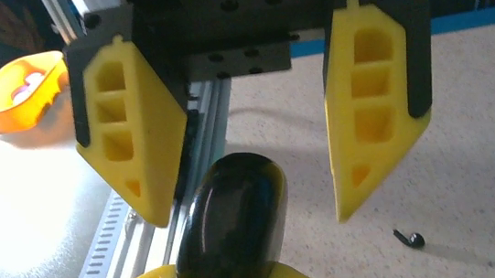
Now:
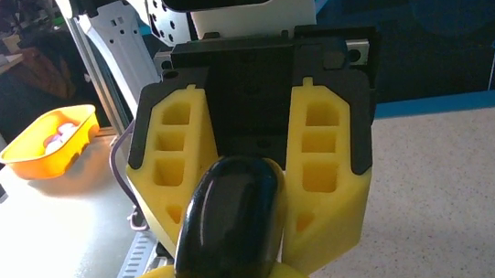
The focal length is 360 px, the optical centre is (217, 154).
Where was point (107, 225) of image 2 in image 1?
[85, 173]
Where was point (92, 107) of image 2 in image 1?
[59, 53]
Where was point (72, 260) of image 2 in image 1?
[51, 210]
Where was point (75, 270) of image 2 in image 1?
[55, 220]
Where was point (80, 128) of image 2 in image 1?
[48, 76]
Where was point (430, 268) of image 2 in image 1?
[416, 190]
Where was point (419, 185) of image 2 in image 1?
hidden
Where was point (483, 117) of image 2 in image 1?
[469, 38]
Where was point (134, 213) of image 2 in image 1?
hidden
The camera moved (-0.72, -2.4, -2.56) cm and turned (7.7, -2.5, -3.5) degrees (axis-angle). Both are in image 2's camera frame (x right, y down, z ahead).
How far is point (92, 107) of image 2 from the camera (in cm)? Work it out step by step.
Same point in image 1: (59, 53)
Lens distortion: small
With the camera's turn undone = (59, 53) rotated by (-7.7, 2.5, 3.5) degrees = (86, 96)
Parallax in y = 96 − 107 = -11 px
Pixels from centre = 96 − 154 = -58 px
Depth = (focal length × move down − pixels from centre × move ahead) / parallax = (360 × (-2.4) − (-58) × (-2.56)) / (-11) = (-864 − 148.48) / (-11) = -1012.48 / (-11) = 92.0 cm
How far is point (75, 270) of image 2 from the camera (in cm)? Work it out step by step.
Same point in image 1: (55, 220)
Lens distortion: small
With the camera's turn undone = (55, 220) rotated by (-7.7, 2.5, 3.5) degrees = (63, 260)
Parallax in x = 63 − 75 = -12 px
Pixels from centre = 63 − 217 = -154 px
Depth = (focal length × move right − pixels from centre × move ahead) / parallax = (360 × (-0.72) − (-154) × (-2.56)) / (-12) = (-259.2 − 394.24) / (-12) = -653.44 / (-12) = 54.5 cm
